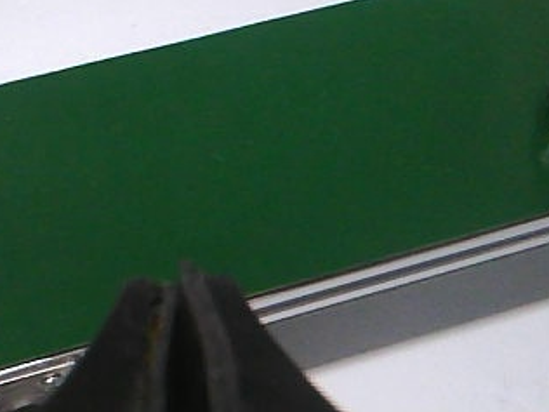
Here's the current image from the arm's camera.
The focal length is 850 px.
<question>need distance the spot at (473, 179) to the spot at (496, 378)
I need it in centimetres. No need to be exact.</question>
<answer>9 cm</answer>
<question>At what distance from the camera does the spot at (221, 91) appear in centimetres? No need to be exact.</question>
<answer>40 cm</answer>
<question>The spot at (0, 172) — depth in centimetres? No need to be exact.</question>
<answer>36 cm</answer>
